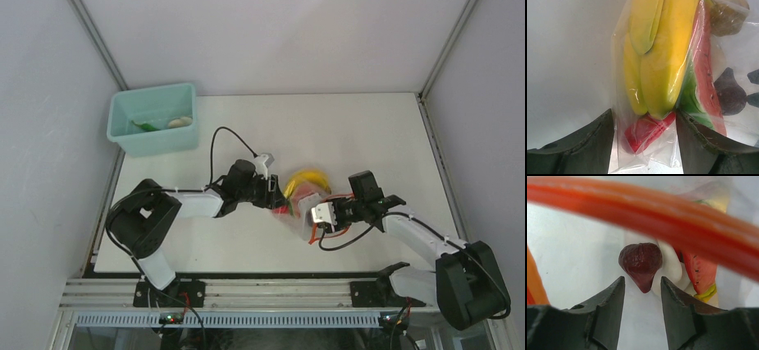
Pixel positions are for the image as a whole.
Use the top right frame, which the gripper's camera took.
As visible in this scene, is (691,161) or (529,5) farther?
(529,5)

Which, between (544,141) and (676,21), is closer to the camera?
(676,21)

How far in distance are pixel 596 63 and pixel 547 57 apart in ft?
0.126

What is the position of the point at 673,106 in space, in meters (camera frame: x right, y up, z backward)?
(0.024, -0.015, -0.134)

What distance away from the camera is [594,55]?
15.6 centimetres

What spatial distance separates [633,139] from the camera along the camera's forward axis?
0.483 ft

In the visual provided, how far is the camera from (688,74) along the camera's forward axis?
0.426ft

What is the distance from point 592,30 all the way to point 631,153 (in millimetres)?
118

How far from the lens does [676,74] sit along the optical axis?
4.59 inches

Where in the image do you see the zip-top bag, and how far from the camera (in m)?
[655,156], 0.188 m

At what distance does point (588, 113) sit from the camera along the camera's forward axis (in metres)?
0.153

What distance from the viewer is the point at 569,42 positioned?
0.145 m

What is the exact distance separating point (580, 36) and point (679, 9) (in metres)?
0.086

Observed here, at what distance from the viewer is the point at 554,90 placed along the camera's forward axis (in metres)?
0.140

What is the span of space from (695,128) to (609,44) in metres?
0.109

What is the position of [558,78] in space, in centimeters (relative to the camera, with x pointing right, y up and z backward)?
(-6.8, 0.7, -14.1)

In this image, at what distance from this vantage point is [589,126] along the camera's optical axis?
0.103m

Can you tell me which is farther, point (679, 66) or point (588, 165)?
point (679, 66)
